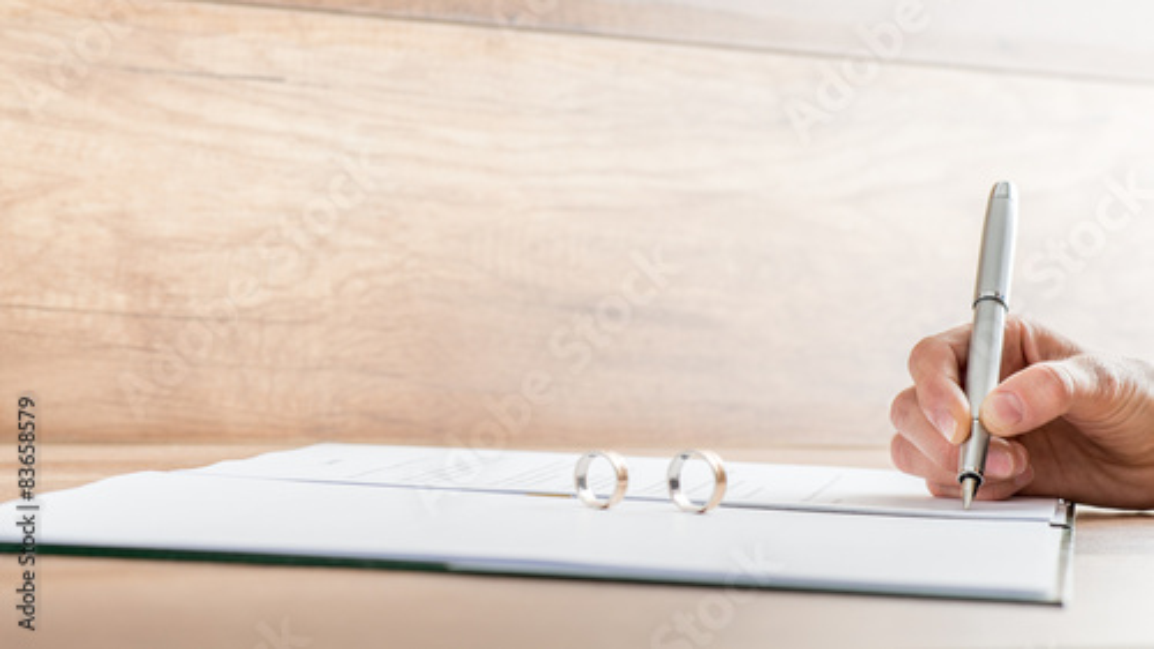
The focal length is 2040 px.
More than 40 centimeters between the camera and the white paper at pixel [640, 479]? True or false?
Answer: True.
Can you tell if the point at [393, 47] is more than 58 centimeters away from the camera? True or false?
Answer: True.
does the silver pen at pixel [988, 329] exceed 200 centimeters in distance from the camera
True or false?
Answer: False.
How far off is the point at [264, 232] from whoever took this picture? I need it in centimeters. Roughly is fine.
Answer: 92
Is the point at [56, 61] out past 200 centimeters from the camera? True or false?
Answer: False.
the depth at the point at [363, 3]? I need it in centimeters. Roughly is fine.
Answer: 93
